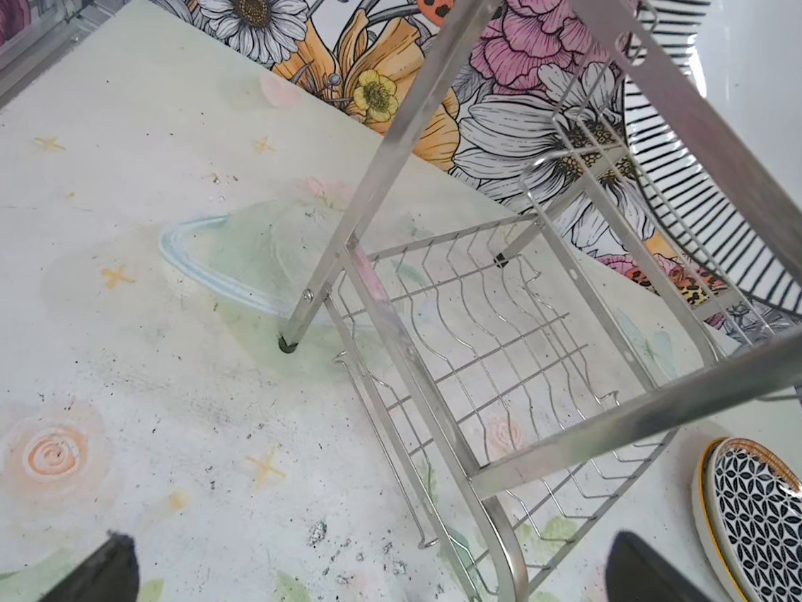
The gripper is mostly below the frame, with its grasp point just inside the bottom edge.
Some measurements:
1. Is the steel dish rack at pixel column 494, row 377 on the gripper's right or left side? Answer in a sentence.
With the gripper as reference, the steel dish rack at pixel column 494, row 377 sits to the right.
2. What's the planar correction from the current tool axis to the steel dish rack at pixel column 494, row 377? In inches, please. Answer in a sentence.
The in-plane displacement from the gripper axis to the steel dish rack at pixel column 494, row 377 amounts to 5.2in right and 8.5in down.
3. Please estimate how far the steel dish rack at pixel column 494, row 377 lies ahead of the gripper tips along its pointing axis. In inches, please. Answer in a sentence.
Along the tool axis, the steel dish rack at pixel column 494, row 377 sits beyond the tool tip by 13.9in.
